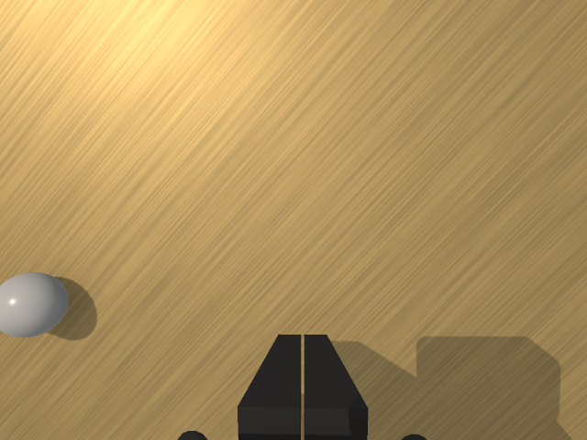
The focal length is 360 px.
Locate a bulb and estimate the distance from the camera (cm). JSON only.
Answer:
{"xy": [31, 304], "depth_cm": 12.2}

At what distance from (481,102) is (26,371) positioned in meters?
0.208

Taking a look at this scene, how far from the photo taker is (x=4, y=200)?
13.8cm

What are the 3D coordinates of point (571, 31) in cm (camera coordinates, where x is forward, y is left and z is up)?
(12.8, -9.9, 6.7)

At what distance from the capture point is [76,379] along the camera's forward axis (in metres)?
0.148

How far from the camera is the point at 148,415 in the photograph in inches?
5.90

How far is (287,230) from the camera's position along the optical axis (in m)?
0.139

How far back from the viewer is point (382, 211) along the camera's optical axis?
0.137 meters

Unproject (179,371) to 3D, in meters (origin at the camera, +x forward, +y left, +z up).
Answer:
(0.147, 0.047, -0.062)

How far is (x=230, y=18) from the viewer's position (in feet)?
0.422

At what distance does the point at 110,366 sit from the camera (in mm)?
147

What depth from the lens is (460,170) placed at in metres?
0.135

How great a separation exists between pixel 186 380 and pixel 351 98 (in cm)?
12.9

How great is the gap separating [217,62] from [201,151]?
3.3cm

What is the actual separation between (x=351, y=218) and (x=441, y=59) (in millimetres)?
66
